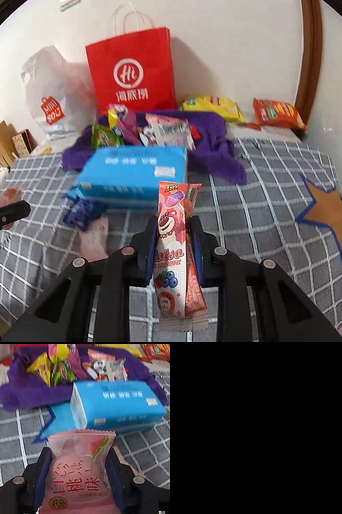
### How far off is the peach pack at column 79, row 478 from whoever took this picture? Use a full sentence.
The depth of the peach pack at column 79, row 478 is 4.0 in.

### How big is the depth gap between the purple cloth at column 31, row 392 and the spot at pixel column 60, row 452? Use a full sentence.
From the camera, the purple cloth at column 31, row 392 is more distant than the spot at pixel column 60, row 452 by 5.3 in.

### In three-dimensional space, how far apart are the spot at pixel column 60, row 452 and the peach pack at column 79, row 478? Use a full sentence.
From the spot at pixel column 60, row 452 to the peach pack at column 79, row 478 it is 0.9 in.

